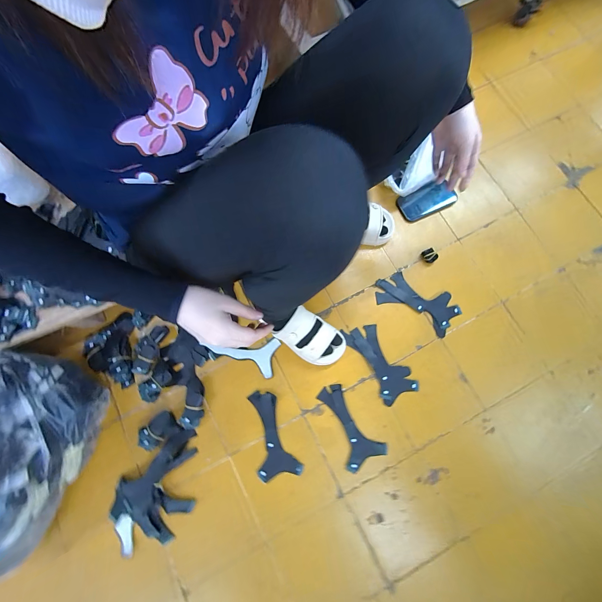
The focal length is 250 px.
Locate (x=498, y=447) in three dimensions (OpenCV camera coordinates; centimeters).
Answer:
(46.5, 34.6, 59.9)

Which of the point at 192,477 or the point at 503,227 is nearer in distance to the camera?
the point at 192,477

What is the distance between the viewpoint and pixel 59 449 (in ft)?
1.662

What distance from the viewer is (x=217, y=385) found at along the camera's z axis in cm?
63.1

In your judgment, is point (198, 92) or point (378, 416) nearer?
point (198, 92)

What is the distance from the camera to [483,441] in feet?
1.979

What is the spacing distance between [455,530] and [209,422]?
23.74 inches

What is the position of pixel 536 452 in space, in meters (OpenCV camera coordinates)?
(0.549, 0.354, 0.592)

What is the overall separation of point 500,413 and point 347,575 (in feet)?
1.658

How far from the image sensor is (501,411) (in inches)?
24.18

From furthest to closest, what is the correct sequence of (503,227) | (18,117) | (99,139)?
(503,227) > (99,139) > (18,117)

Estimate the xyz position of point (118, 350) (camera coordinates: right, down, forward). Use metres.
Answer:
(-0.443, 0.119, 0.615)

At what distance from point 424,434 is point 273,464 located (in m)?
0.365

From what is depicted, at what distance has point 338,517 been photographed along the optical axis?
0.575 m

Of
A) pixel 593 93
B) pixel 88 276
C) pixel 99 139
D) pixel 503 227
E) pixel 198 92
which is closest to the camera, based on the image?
pixel 99 139

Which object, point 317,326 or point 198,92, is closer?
point 198,92

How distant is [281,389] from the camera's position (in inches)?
24.76

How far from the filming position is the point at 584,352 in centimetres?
61.9

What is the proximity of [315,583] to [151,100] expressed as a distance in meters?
0.854

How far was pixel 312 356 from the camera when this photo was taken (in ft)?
1.963

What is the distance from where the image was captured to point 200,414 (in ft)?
1.936

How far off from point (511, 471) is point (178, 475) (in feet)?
2.511

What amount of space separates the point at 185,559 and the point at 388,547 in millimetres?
447
